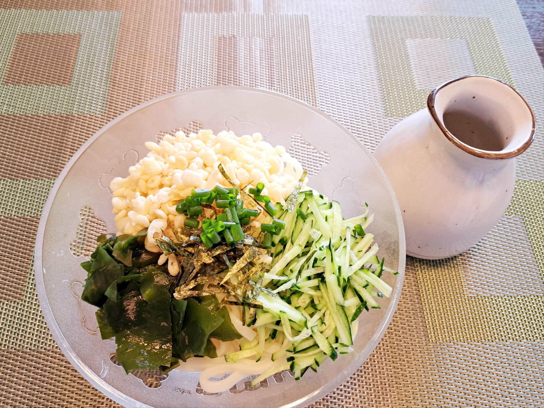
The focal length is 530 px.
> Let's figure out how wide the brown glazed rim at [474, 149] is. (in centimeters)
My estimate is 5.7 centimeters.
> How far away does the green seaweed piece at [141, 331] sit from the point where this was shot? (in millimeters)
It's about 258 millimeters away.
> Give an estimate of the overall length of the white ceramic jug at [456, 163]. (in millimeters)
About 112 millimeters, I think.
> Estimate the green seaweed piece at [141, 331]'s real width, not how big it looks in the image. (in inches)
Best guess: 1.5 inches.
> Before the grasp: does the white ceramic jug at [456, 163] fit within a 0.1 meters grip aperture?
Yep
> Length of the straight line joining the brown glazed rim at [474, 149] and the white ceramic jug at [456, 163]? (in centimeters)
Roughly 2.3 centimeters.
